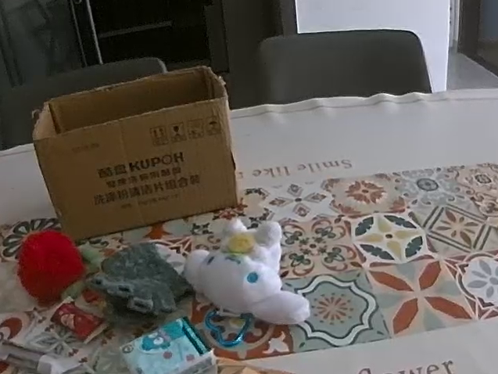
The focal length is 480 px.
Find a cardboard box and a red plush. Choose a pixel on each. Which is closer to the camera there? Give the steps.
Cardboard box: pixel (144, 151), depth ~ 54.2 cm
Red plush: pixel (48, 264), depth ~ 48.9 cm
Depths: 48.9 < 54.2
Closer to the camera: red plush
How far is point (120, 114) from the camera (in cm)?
65.1
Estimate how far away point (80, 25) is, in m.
1.57
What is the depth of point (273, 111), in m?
0.86
